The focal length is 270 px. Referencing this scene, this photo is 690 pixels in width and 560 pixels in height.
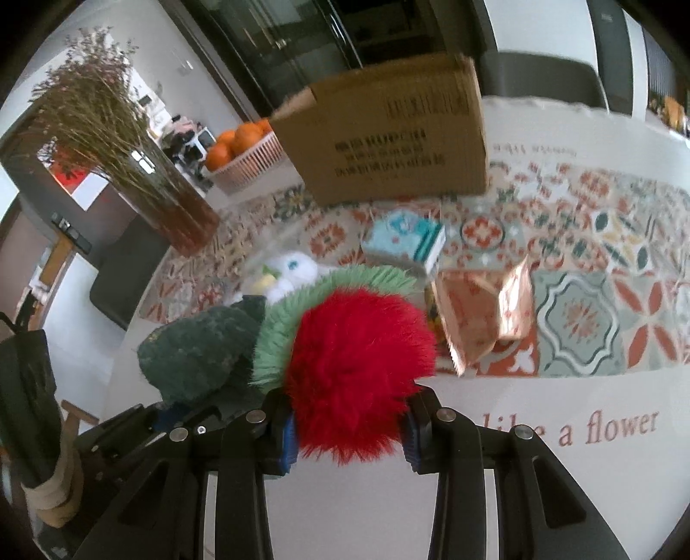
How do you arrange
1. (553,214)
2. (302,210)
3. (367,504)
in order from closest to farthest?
1. (367,504)
2. (553,214)
3. (302,210)

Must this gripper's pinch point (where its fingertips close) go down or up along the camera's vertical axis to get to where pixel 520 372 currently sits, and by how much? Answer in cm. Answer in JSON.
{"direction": "down", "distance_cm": 2.2}

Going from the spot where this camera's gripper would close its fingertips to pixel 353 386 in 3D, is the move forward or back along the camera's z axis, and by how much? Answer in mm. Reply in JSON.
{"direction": "back", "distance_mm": 42}

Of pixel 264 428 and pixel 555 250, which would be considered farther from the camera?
pixel 555 250

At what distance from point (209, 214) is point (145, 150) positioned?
0.199 m

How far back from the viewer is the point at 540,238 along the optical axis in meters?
0.217

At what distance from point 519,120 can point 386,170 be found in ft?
1.077

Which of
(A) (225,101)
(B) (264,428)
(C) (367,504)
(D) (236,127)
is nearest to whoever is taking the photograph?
(B) (264,428)

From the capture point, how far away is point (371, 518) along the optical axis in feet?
0.501

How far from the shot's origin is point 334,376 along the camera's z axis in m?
0.087

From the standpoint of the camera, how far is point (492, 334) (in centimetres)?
15.4

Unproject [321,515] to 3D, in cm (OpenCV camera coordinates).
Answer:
(-2.2, 18.3, 16.5)

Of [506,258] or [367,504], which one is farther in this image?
[506,258]

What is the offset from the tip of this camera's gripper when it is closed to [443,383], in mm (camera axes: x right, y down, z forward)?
(73, 32, 62)

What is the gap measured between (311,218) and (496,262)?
0.254 meters

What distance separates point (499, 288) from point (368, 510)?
7.45 inches

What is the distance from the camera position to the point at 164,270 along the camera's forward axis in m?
0.515

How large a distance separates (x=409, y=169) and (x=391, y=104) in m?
0.083

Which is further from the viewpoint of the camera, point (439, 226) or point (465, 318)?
point (439, 226)

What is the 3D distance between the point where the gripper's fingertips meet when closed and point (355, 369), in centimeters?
4.2

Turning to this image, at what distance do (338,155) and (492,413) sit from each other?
30.1 cm

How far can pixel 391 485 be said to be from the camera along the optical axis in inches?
6.44

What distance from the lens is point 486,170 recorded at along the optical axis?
24.1cm

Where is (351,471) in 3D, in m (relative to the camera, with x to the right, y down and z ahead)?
(0.002, 0.140, 0.180)

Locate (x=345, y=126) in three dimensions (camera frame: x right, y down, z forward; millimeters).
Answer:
(-4, -180, 240)

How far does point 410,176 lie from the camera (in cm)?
28.1

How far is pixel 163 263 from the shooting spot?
0.541 metres
